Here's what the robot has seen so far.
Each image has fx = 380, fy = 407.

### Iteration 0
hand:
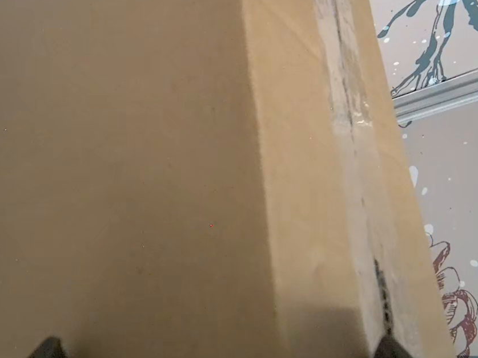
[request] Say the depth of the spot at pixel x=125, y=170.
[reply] Close to 9.7 cm.

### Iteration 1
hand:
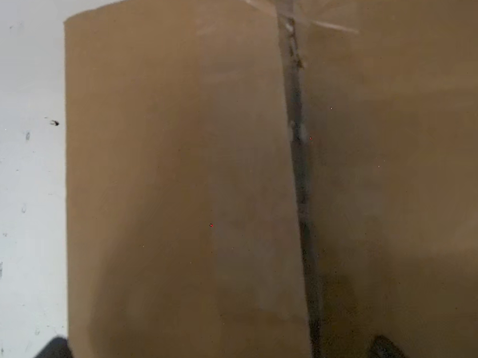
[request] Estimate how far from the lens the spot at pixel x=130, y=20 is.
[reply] Depth: 11.0 cm.
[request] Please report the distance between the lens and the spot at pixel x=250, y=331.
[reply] Roughly 10.0 cm.
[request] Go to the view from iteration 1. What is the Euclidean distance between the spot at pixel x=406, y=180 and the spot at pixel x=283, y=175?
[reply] Around 2.9 cm, point to point.
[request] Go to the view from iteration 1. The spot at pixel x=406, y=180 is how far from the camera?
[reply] Around 9.5 cm.
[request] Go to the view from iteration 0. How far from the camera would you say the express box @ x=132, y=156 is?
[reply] Estimated at 9.6 cm.
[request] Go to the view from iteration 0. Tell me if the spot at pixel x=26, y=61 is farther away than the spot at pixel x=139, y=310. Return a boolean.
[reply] True
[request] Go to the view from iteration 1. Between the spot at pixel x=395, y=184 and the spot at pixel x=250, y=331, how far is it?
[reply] They're about 4.9 cm apart.
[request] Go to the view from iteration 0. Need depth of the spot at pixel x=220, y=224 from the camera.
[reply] The spot at pixel x=220, y=224 sits about 7.8 cm away.
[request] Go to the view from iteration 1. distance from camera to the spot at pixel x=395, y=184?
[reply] About 9.6 cm.
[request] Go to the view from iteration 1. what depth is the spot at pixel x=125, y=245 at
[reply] 10.7 cm.
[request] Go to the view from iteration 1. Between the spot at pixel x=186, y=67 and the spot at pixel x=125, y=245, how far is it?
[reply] Looks like 4.9 cm.
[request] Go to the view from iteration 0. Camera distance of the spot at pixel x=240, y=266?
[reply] Depth: 7.5 cm.
